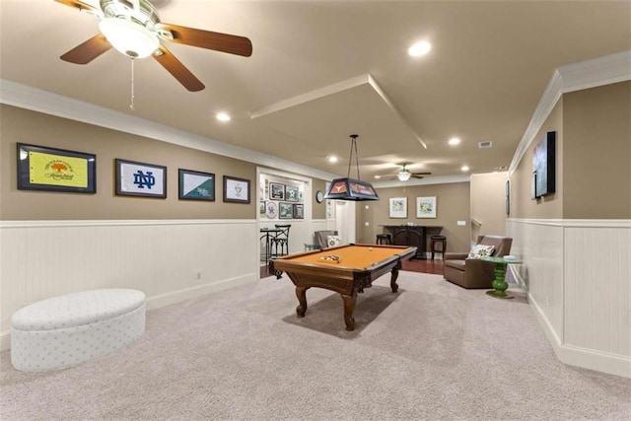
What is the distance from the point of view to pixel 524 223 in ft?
13.4

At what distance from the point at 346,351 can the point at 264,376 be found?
2.58 feet

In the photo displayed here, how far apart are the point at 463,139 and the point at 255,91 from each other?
347 cm

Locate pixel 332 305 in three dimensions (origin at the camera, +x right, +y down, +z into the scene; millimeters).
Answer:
(243, 1331, 3684)

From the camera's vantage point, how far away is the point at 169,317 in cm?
326

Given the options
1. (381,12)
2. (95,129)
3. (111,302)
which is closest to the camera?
(381,12)

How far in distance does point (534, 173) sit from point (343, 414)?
3410mm

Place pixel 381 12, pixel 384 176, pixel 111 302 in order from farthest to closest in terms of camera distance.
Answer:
pixel 384 176 → pixel 111 302 → pixel 381 12

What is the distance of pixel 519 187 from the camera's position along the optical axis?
482 cm

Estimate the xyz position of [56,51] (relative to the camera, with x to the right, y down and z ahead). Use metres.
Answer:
(-2.02, -1.24, 2.04)

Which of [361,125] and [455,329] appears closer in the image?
[455,329]

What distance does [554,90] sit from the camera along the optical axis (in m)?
2.45

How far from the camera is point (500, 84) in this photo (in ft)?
8.27

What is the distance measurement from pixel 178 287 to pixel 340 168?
455 centimetres

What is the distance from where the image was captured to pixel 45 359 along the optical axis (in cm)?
217

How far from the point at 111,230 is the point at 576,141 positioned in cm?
494

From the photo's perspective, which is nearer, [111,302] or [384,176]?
[111,302]

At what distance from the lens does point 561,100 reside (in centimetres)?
233

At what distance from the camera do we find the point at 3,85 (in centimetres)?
247

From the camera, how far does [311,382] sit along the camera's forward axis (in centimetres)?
200

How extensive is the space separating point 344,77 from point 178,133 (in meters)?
2.77

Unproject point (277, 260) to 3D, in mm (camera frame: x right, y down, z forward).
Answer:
(-461, 611, 3182)

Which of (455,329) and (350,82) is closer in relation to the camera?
(350,82)
